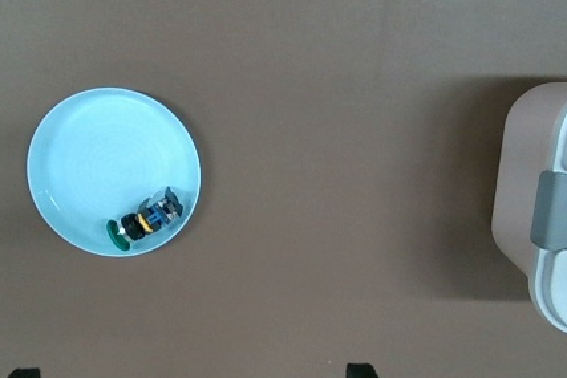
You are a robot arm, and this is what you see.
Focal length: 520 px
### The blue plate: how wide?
around 7.2in

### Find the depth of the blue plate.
around 21.8in

